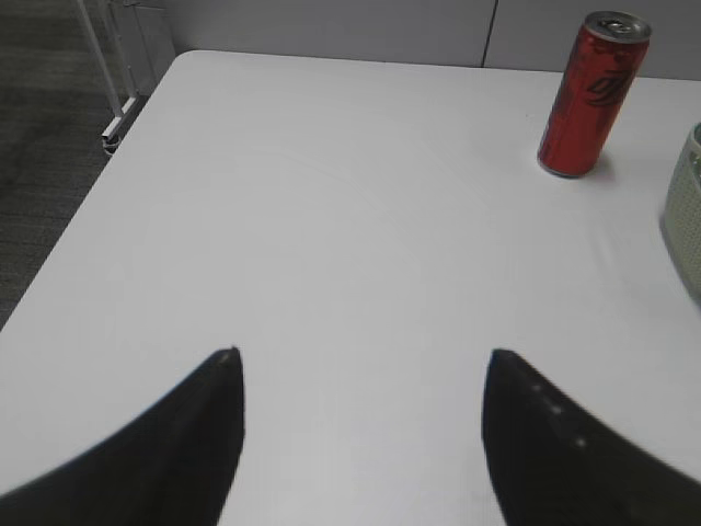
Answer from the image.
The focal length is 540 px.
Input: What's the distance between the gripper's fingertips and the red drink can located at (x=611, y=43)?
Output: The fingertips are 0.420 metres from the red drink can located at (x=611, y=43).
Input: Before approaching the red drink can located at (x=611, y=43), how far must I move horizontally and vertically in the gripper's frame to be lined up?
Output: Aligning the claw with the red drink can located at (x=611, y=43) in the gripper frame takes 0.201 metres right and 0.074 metres up.
